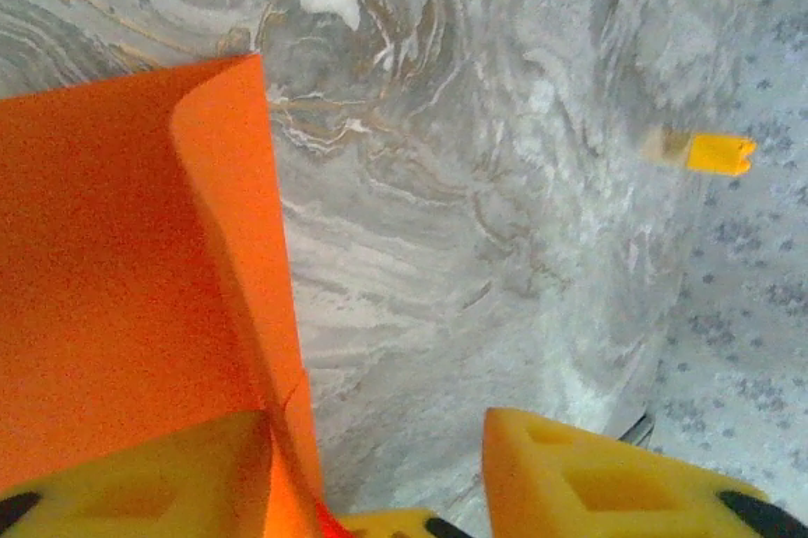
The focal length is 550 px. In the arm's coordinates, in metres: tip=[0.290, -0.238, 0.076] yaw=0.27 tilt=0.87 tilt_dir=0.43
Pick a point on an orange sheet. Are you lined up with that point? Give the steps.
Orange sheet: pixel (104, 295)
Going straight down, the gripper lands at: (194, 335)
Offset right in the image ~ -0.018 m
Offset up in the image ~ 0.016 m
Image right, in the arm's axes = (cos(yaw), sin(yaw)) = (cos(0.27), sin(0.27)) = (0.964, 0.267)
Image up, in the arm's axes = (-sin(yaw), cos(yaw)) = (-0.267, 0.964)
Move = offset right * image right + offset up * image up = -0.018 * (0.964, 0.267) + 0.016 * (-0.267, 0.964) = (-0.022, 0.011) m
New position = tip + move = (0.290, -0.238) + (-0.022, 0.011) = (0.268, -0.227) m
Distance to move = sqrt((-0.022)**2 + 0.011**2) = 0.025 m
Lined up (within 0.02 m)? 0.025 >= 0.02, so no
